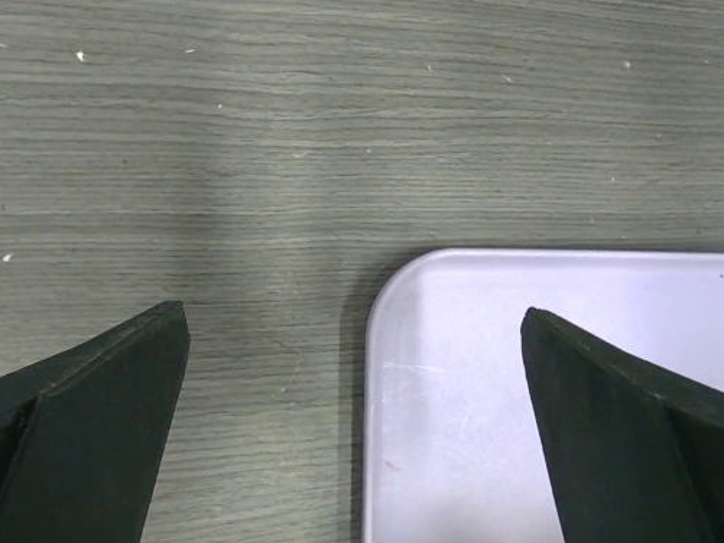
<question>Estimate the distance that separates the point at (151, 467) and the lavender tray seen at (506, 337). Measure in inches. Format: JSON</question>
<answer>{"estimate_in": 6.0}</answer>
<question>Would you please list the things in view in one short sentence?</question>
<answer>In view are a pale lavender tray, a grey wood-grain surface with small light specks, and two dark gripper fingers.</answer>
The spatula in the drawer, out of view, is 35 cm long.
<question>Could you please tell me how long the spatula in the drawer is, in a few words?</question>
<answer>It is 35 cm long.</answer>
<question>the point at (295, 348) further from lens than the point at (151, 467)
Format: JSON</question>
<answer>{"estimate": true}</answer>
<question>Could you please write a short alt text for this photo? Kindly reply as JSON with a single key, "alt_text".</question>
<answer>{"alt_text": "A pale lavender tray with a rounded corner on a grey wood-grain surface, seen between two dark gripper fingers."}</answer>
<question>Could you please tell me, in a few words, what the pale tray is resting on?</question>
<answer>On a grey wood-grain surface.</answer>
<question>Say the depth of the lavender tray seen at (506, 337). Measure in inches. Format: JSON</question>
<answer>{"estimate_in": 9.2}</answer>
<question>Distance from the point at (707, 90) to the point at (227, 41) in inches? Format: JSON</question>
<answer>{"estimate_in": 8.6}</answer>
